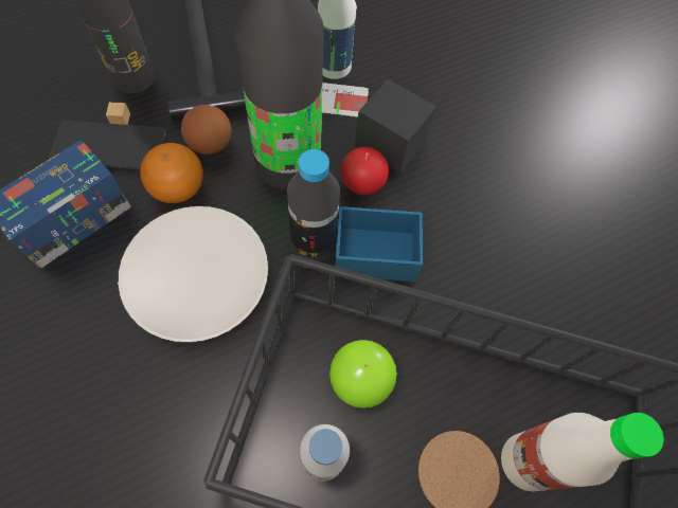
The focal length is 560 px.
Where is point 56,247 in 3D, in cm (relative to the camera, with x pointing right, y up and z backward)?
(-33.8, 0.8, -66.9)

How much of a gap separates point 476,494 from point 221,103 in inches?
22.83

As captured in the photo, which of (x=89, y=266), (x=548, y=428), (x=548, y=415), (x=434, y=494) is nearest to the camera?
(x=548, y=428)

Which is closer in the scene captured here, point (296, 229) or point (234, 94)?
point (296, 229)

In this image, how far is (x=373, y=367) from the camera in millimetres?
578

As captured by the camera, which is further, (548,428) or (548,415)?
(548,415)

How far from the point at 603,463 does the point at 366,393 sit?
8.89 inches

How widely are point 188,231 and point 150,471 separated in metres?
0.28

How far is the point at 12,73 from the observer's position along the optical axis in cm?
80.1

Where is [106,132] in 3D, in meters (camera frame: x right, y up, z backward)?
(-0.314, 0.164, -0.755)

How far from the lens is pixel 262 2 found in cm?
50.0

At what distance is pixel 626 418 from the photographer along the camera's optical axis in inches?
15.87

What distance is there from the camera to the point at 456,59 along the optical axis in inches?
33.44

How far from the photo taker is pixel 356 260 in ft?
2.12

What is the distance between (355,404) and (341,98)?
1.448 feet

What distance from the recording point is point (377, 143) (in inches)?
28.97

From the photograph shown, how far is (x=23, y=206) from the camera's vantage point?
623 mm
